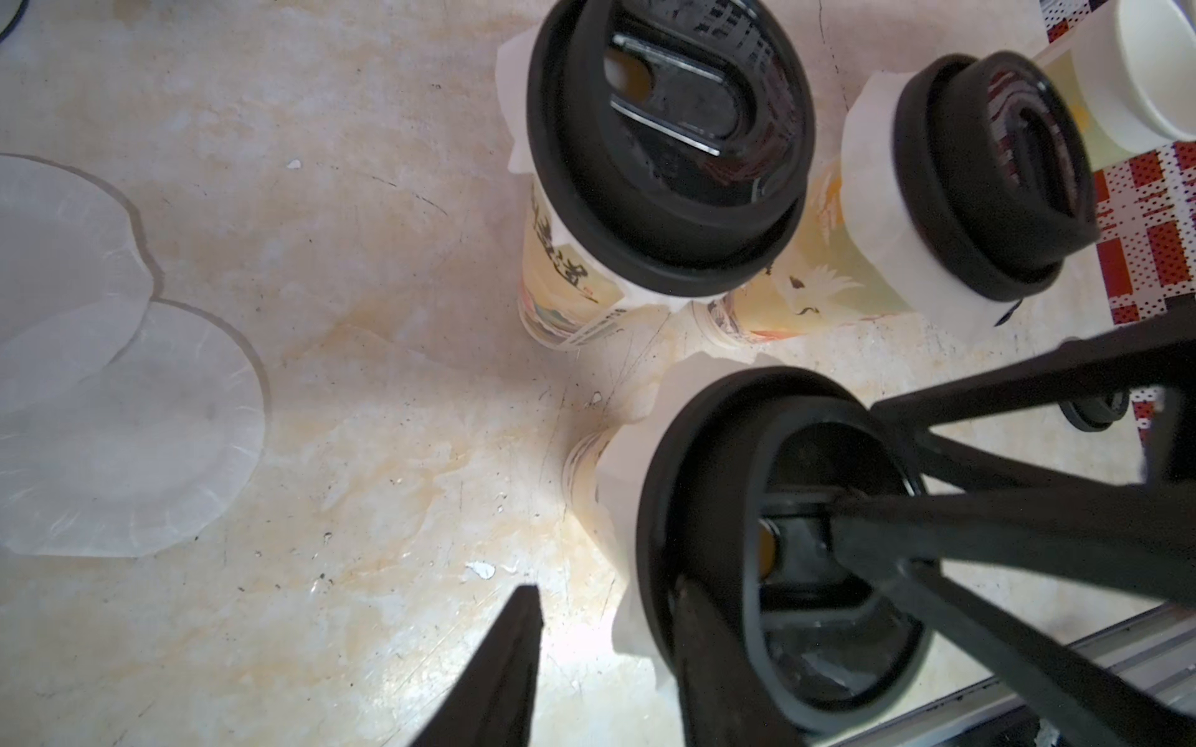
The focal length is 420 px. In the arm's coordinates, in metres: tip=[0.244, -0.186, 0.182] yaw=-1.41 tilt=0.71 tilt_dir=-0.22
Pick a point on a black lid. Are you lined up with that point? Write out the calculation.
Black lid: pixel (670, 157)
Going straight down, the gripper lands at: (517, 509)
Error right in the image: about 0.012 m
Error up in the image: about 0.099 m
Image right, in the arm's axes = (cos(yaw), sin(yaw)) = (cos(-1.41), sin(-1.41)) = (0.160, -0.987)
Image up, in the arm's axes = (-sin(yaw), cos(yaw)) = (0.987, 0.160)
Move = error right * image right + error up * image up = 0.012 * (0.160, -0.987) + 0.099 * (0.987, 0.160) = (0.100, 0.004) m
Target = tip + move = (0.244, -0.186) + (0.100, 0.004) = (0.344, -0.182) m
Distance to move = sqrt(0.100^2 + 0.004^2) = 0.100 m
Lined up (within 0.02 m)? 0.100 >= 0.02, so no
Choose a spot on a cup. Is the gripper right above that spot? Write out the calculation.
Cup: pixel (953, 203)
Going straight down, the gripper lands at: (517, 509)
Error right in the image: about 0.119 m
Error up in the image: about 0.108 m
Image right, in the arm's axes = (cos(yaw), sin(yaw)) = (cos(-1.41), sin(-1.41)) = (0.160, -0.987)
Image up, in the arm's axes = (-sin(yaw), cos(yaw)) = (0.987, 0.160)
Move = error right * image right + error up * image up = 0.119 * (0.160, -0.987) + 0.108 * (0.987, 0.160) = (0.126, -0.100) m
Target = tip + move = (0.244, -0.186) + (0.126, -0.100) = (0.370, -0.286) m
Distance to move = sqrt(0.126^2 + (-0.100)^2) = 0.161 m
Lined up (within 0.02 m)? 0.161 >= 0.02, so no
